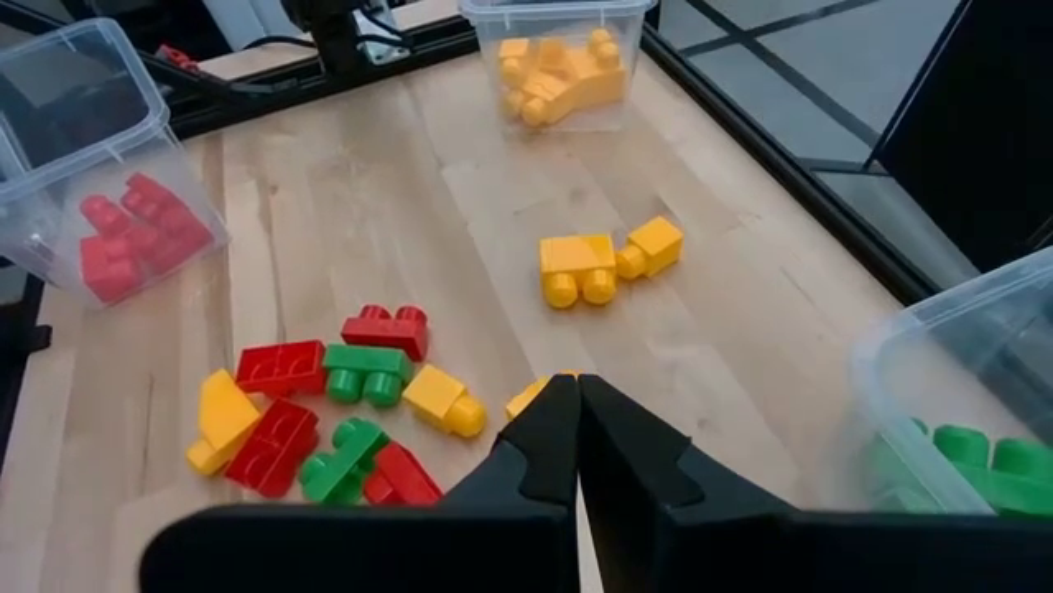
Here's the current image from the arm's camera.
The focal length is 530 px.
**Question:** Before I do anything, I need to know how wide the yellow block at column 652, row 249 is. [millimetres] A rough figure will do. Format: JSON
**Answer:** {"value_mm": 41}

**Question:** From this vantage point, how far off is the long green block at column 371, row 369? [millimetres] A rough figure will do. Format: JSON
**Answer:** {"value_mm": 407}

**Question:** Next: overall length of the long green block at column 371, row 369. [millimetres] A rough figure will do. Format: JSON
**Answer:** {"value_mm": 62}

